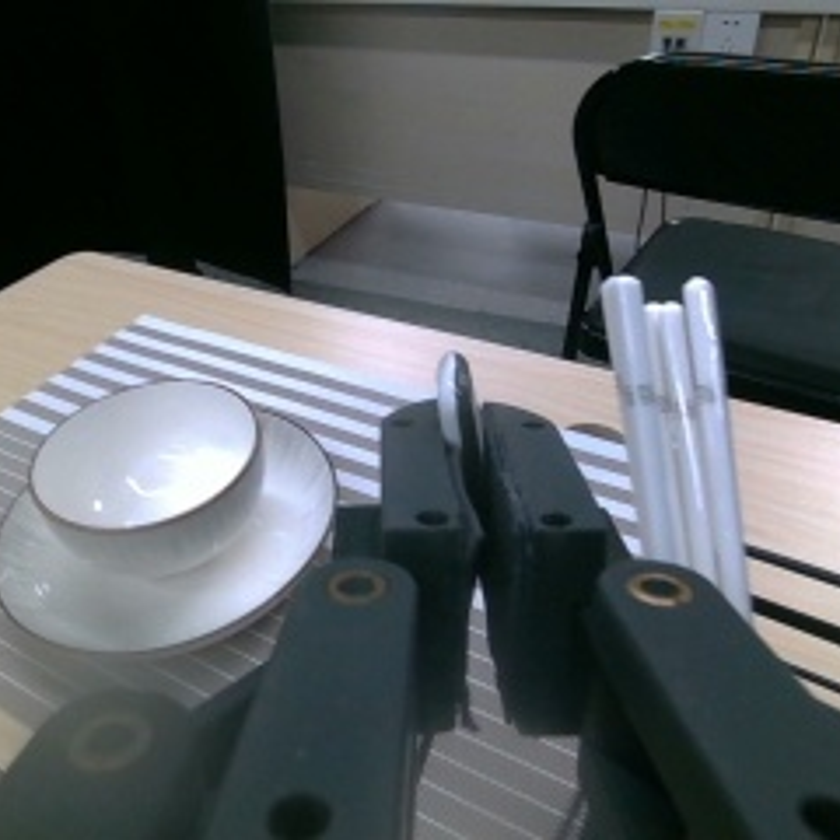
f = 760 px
Operator: How wide is the small bowl near (145, 470) where the fingers would close on it in cm? Format: JSON
Robot: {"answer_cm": 11.1}
Operator: Estimate the distance between the camera and the small bowl near (145, 470). Answer in cm. Format: JSON
Robot: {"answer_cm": 41.5}
